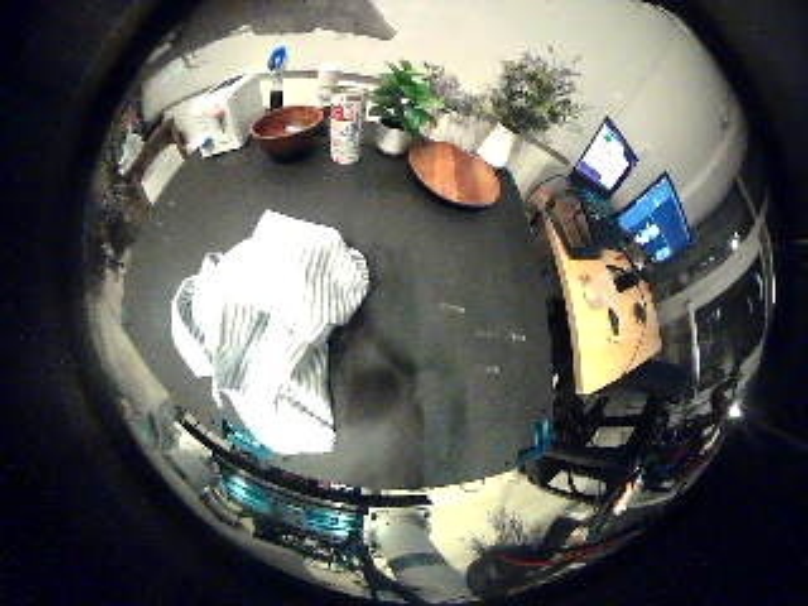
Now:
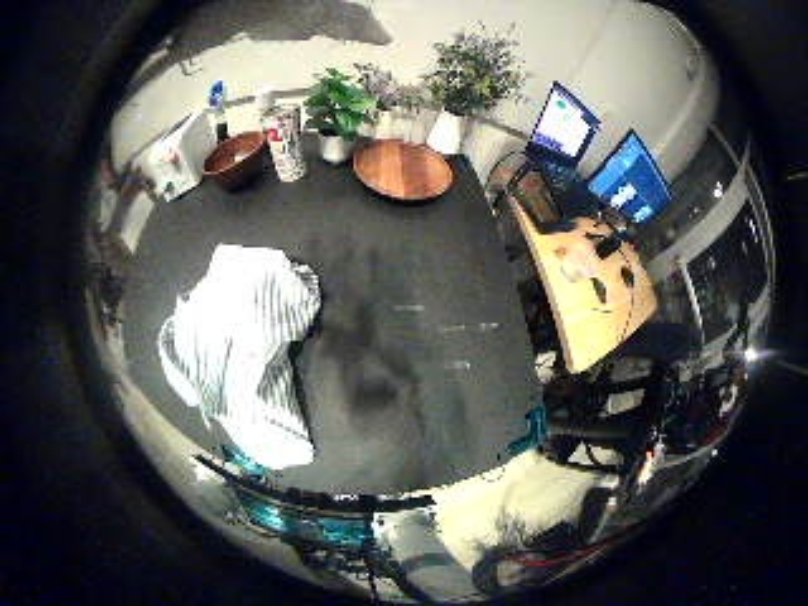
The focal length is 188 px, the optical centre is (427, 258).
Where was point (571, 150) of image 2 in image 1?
[609, 182]
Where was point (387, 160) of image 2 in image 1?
[441, 161]
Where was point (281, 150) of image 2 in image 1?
[342, 130]
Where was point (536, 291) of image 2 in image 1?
[550, 313]
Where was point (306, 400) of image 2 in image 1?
[337, 387]
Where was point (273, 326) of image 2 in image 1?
[321, 306]
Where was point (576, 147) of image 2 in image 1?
[613, 181]
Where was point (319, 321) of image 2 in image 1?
[362, 308]
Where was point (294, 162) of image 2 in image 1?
[350, 145]
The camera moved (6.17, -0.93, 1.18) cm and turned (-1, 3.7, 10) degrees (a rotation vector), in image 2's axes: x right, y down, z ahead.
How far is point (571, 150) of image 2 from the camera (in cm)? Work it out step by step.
Match in image 1: (609, 182)
Lens distortion: too large to triangulate
Depth ≈ 52.4 cm
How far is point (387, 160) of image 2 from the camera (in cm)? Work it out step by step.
Match in image 1: (441, 161)
Lens distortion: too large to triangulate
Depth ≈ 44.8 cm
